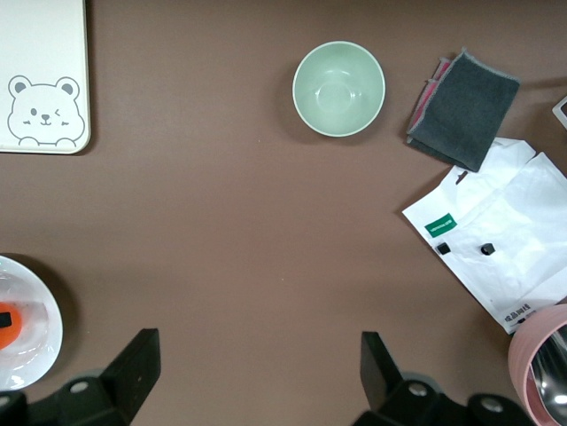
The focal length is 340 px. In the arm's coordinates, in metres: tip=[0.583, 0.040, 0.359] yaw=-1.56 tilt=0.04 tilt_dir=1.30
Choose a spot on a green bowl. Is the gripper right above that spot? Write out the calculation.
Green bowl: pixel (339, 84)
Going straight down, the gripper lands at: (284, 228)
Offset right in the picture ≈ 0.081 m
Offset up in the picture ≈ 0.207 m
Picture right, in the arm's axes = (cos(yaw), sin(yaw)) = (cos(-1.56), sin(-1.56)) = (0.011, -1.000)
Picture up, in the arm's axes = (-sin(yaw), cos(yaw)) = (1.000, 0.011)
Move = offset right · picture right + offset up · picture up = 0.081 · (0.011, -1.000) + 0.207 · (1.000, 0.011) = (0.208, -0.079) m
Goal = tip + move = (0.583, 0.040) + (0.208, -0.079) = (0.791, -0.039) m
Length of the move = √(0.208² + (-0.079)²) = 0.222 m
Lined up (within 0.02 m)? 0.222 ≥ 0.02, so no
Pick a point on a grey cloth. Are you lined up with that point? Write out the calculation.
Grey cloth: pixel (455, 129)
Going straight down, the gripper lands at: (284, 228)
Offset right in the picture ≈ 0.246 m
Offset up in the picture ≈ 0.143 m
Picture right, in the arm's axes = (cos(yaw), sin(yaw)) = (cos(-1.56), sin(-1.56)) = (0.011, -1.000)
Picture up, in the arm's axes = (-sin(yaw), cos(yaw)) = (1.000, 0.011)
Move = offset right · picture right + offset up · picture up = 0.246 · (0.011, -1.000) + 0.143 · (1.000, 0.011) = (0.146, -0.244) m
Goal = tip + move = (0.583, 0.040) + (0.146, -0.244) = (0.729, -0.204) m
Length of the move = √(0.146² + (-0.244)²) = 0.284 m
Lined up (within 0.02 m)? 0.284 ≥ 0.02, so no
